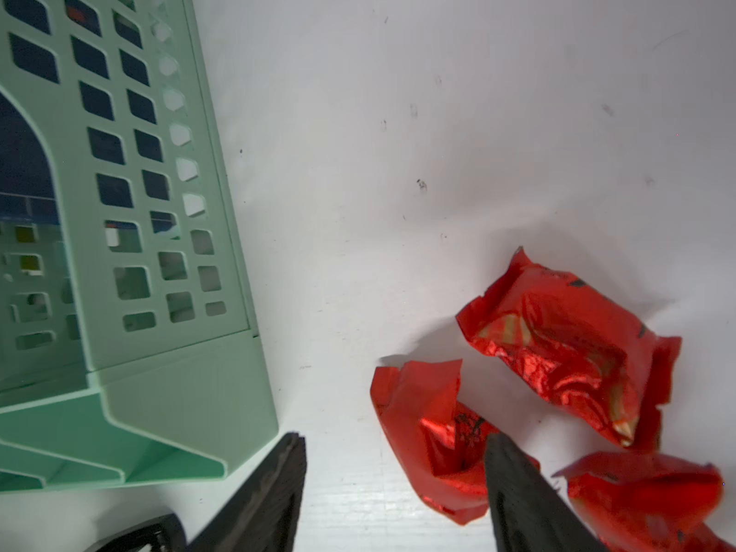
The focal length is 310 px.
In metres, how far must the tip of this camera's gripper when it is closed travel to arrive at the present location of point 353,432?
0.099

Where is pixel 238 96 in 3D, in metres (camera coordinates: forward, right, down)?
(0.203, -0.082, -0.107)

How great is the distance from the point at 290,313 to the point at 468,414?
4.56 inches

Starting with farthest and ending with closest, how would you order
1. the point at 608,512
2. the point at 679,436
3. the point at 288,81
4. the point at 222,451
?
1. the point at 288,81
2. the point at 222,451
3. the point at 679,436
4. the point at 608,512

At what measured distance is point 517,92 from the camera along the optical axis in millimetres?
147

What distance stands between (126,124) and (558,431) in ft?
0.827

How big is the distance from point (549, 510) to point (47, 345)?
9.62 inches

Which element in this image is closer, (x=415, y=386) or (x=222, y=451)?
(x=415, y=386)

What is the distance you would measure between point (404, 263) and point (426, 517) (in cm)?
13.4

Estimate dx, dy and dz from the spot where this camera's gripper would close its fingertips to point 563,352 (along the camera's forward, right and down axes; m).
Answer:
(0.019, 0.069, -0.023)

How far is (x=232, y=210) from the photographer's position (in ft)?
0.677

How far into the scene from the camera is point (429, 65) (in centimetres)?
16.1

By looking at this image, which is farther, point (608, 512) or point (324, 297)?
point (324, 297)

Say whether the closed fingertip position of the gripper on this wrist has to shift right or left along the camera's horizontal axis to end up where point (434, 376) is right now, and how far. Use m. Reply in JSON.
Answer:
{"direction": "right", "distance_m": 0.025}

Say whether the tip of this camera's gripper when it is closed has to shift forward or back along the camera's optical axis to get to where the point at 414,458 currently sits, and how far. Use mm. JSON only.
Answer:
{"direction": "forward", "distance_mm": 41}

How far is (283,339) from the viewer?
0.199m

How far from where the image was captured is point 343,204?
181 mm

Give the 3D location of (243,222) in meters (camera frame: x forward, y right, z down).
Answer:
(0.205, -0.080, -0.032)

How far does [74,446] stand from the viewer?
180 mm

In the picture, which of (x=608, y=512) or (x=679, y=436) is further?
(x=679, y=436)

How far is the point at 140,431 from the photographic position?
0.135 m

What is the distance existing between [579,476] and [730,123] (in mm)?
149

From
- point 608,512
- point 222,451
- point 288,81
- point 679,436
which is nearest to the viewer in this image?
point 608,512

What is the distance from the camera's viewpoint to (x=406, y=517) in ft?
0.580

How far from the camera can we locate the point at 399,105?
0.167 m

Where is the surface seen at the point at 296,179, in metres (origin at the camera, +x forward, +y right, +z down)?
(0.191, -0.043, -0.055)

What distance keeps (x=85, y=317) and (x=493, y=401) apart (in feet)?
0.599
